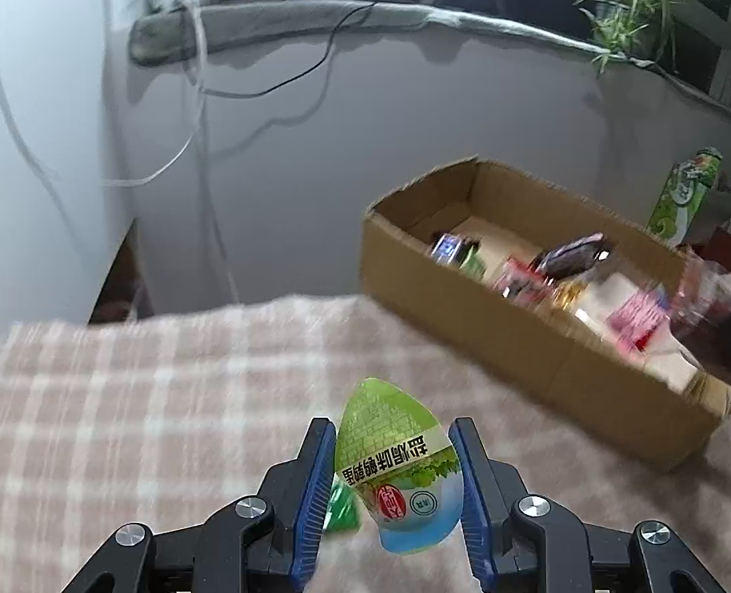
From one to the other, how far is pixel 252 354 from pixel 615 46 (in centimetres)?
68.3

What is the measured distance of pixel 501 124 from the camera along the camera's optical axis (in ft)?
2.063

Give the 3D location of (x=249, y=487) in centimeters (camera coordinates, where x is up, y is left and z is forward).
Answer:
(-9.3, 5.9, 18.2)

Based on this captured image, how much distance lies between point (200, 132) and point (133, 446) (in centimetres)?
50.9

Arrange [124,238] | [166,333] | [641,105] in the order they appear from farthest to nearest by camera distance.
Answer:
[641,105]
[124,238]
[166,333]

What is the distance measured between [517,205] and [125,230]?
0.563 meters

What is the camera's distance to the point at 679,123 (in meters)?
0.650

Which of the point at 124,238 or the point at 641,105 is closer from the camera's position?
the point at 124,238

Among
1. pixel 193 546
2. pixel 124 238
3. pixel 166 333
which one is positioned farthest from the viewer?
pixel 124 238

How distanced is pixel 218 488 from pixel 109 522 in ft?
0.215

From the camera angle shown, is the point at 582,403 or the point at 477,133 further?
the point at 477,133

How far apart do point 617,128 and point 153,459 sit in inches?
34.55

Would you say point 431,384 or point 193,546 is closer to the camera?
point 193,546

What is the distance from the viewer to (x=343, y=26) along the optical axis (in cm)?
49.0

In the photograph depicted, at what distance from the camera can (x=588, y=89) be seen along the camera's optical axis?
1.953 feet

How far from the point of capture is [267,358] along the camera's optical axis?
0.243 meters

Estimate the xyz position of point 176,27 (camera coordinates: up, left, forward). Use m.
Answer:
(0.373, 0.265, 0.431)

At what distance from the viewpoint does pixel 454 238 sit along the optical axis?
30.7cm

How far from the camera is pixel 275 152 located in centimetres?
60.1

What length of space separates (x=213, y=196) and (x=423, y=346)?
0.505 m

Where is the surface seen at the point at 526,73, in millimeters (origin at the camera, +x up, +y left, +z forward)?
(375, -258, 570)

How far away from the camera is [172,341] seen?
0.246 m

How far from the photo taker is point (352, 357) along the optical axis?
0.815 ft
